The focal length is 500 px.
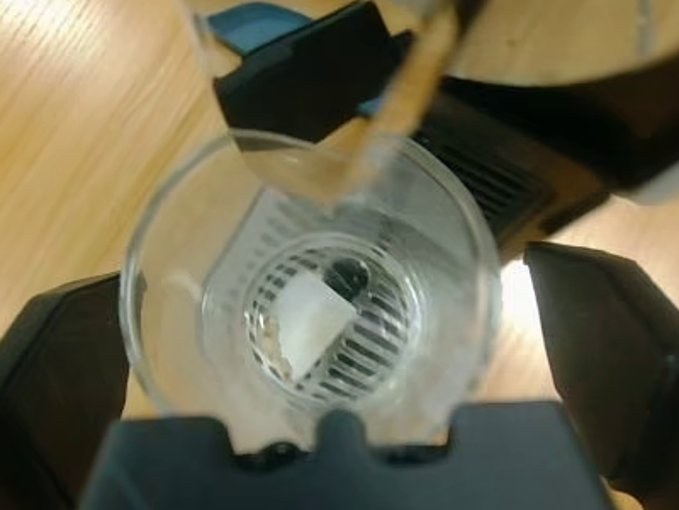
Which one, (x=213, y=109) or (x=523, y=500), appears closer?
(x=523, y=500)

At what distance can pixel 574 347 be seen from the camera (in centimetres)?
9.7

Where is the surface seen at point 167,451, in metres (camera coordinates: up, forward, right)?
(-0.021, 0.052, -0.018)

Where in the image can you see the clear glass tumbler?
[309, 293]

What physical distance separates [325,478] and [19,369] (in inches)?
2.10

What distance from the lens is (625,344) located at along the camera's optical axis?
0.082 meters

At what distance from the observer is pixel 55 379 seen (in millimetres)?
82

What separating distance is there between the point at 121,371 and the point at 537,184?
0.293ft

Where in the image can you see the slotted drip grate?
[335,313]

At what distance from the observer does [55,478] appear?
77 millimetres

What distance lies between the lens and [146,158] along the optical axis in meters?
0.217

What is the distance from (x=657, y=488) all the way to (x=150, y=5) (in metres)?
0.252

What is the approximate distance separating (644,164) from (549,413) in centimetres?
4.5

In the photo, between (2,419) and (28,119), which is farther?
(28,119)

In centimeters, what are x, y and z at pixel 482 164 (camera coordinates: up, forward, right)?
(1.6, 9.5, 2.6)

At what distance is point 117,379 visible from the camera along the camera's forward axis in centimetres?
10.1

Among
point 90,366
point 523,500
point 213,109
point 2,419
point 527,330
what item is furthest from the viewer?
point 213,109

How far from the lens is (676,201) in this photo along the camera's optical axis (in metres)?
0.208

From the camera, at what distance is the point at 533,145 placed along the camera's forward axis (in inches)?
3.26
